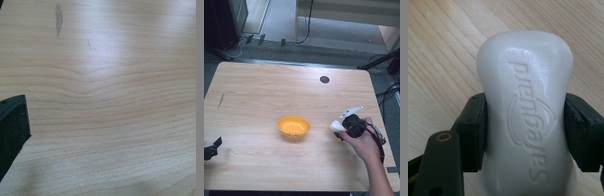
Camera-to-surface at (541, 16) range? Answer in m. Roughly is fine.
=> 0.15 m
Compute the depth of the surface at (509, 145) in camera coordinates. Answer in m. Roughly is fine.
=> 0.08 m
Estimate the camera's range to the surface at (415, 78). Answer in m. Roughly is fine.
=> 0.14 m
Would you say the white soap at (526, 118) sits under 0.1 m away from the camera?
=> yes
